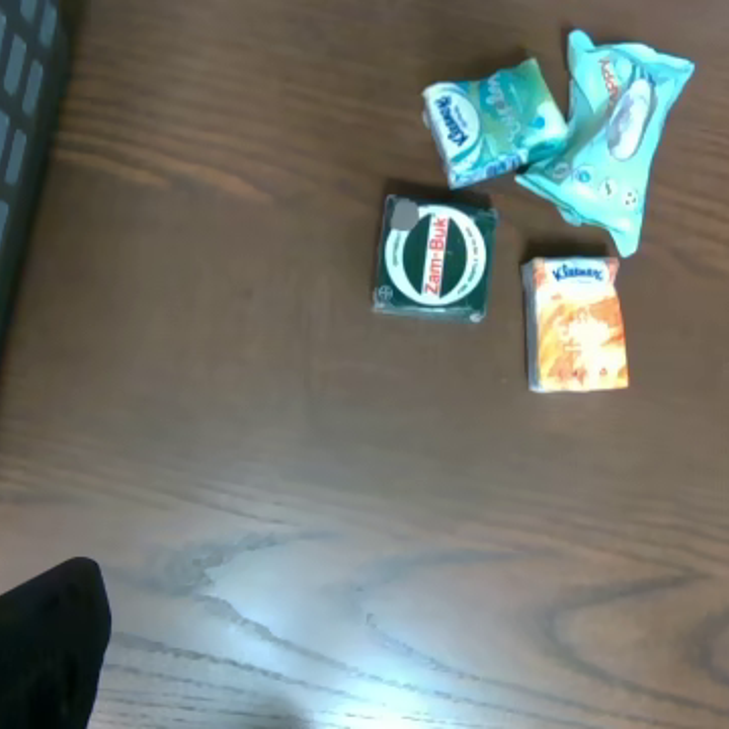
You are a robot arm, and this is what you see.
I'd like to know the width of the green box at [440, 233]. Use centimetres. ~6.1 centimetres
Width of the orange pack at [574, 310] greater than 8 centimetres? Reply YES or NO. NO
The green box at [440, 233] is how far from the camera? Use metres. ~0.362 metres
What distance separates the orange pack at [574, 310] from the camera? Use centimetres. ~35.7 centimetres
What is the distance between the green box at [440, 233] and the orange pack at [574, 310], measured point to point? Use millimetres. ~84 millimetres
